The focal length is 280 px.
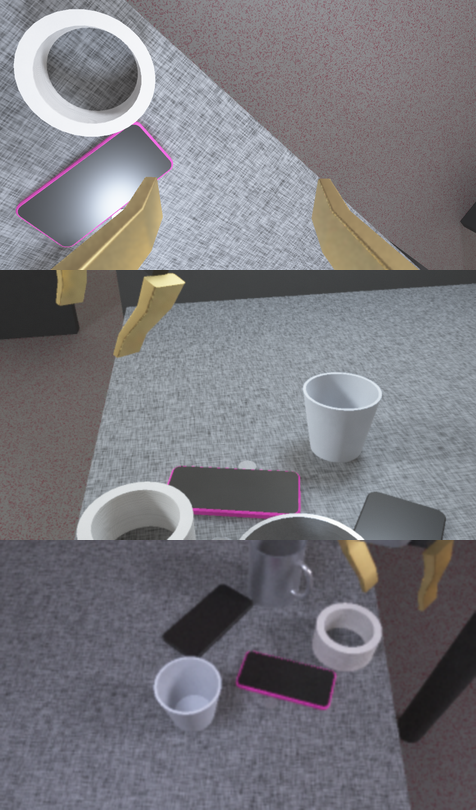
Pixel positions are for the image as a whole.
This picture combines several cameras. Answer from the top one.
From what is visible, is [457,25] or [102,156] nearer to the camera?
[102,156]

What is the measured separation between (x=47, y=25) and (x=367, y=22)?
1.293 metres

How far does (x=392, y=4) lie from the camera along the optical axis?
1.235 metres

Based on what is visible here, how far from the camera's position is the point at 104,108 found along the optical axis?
27.7cm

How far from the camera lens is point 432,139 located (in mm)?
1631

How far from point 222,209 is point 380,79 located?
1.251 meters

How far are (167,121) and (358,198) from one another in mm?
1480

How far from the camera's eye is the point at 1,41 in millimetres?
233

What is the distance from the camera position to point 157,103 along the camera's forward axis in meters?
0.295

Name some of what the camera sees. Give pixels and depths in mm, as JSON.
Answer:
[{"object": "phone", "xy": [95, 186], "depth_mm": 288}]

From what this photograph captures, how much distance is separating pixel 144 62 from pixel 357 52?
1213 mm

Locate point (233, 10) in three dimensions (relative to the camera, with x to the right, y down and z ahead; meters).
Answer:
(-0.015, -0.434, 0.986)

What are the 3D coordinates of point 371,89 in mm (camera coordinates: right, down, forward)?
(634, -214, 1339)

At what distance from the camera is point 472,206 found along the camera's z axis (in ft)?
6.669

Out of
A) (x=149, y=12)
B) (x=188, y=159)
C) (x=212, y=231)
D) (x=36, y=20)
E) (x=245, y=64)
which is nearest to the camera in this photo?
(x=36, y=20)

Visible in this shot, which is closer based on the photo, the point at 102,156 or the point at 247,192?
the point at 102,156

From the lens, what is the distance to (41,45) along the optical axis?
8.27 inches

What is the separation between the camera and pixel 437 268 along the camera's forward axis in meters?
2.121
